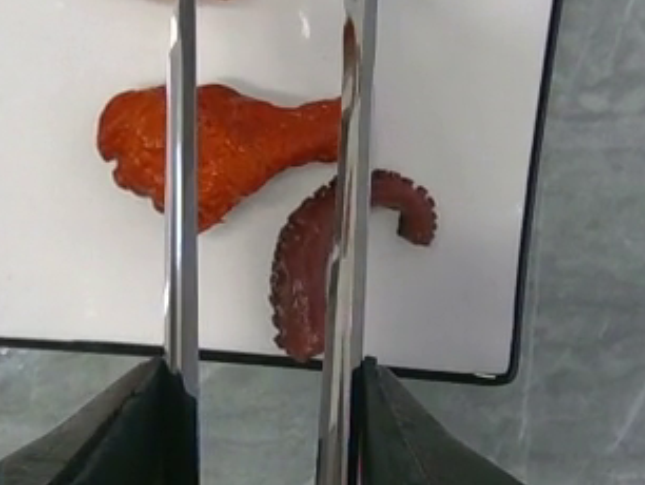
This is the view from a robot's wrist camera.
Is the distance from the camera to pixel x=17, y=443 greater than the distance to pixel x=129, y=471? Yes.
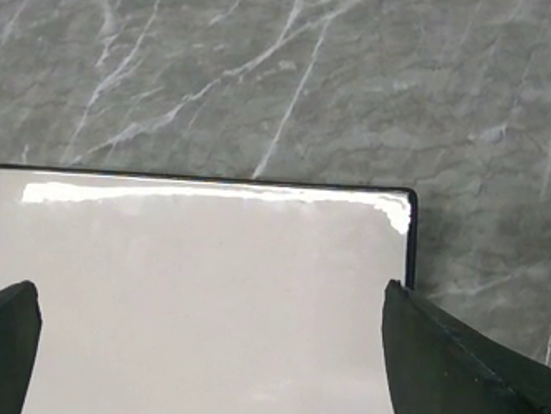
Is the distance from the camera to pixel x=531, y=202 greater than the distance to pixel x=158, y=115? No.
